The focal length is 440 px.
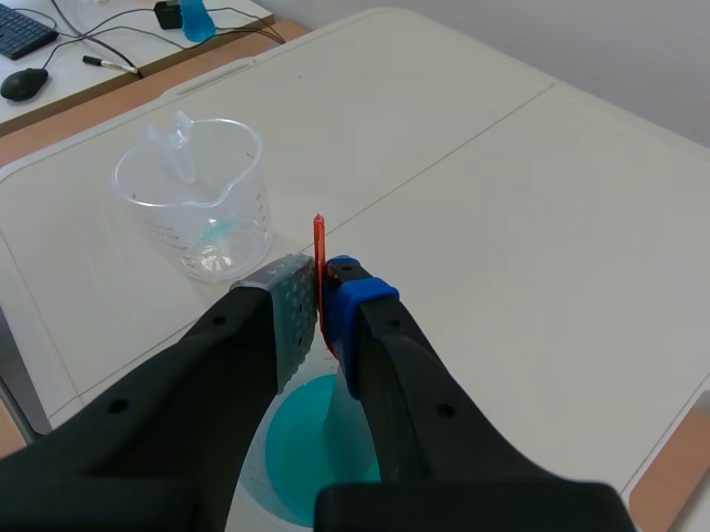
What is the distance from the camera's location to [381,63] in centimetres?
49.3

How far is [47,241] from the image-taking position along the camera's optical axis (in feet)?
1.150

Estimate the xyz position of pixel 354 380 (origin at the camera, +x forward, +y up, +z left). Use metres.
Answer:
(0.106, -0.028, 0.002)

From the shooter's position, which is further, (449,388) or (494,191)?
(494,191)

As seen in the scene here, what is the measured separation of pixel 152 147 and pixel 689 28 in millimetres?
553

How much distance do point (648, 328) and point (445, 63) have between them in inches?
13.75

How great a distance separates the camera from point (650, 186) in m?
0.369

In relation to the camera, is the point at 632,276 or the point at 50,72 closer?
the point at 632,276

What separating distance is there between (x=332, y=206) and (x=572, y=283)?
0.197m

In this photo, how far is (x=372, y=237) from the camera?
1.136ft

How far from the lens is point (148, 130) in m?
0.430

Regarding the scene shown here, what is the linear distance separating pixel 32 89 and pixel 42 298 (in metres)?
0.751

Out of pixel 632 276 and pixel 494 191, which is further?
pixel 494 191

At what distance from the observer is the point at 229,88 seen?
47.0 cm

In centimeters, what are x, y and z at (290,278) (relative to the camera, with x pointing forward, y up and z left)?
(11.2, -0.4, 1.8)

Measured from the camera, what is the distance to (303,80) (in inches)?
18.77

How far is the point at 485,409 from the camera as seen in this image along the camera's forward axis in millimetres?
266
